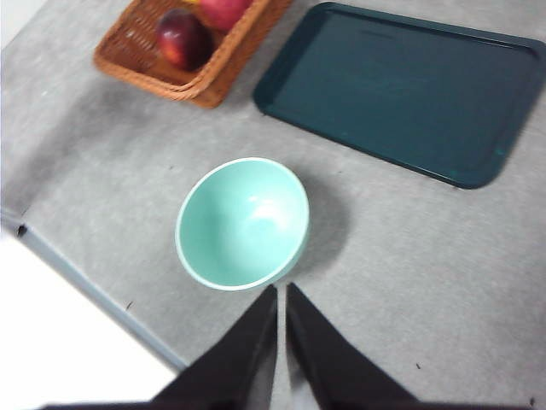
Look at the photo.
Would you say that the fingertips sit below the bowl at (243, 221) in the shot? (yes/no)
Yes.

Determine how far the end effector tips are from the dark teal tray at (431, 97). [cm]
31.7

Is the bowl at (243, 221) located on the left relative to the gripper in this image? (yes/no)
Yes.

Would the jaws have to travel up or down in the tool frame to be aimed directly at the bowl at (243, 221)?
down

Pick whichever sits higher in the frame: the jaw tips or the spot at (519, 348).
The jaw tips.

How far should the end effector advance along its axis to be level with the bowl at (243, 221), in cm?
24.8

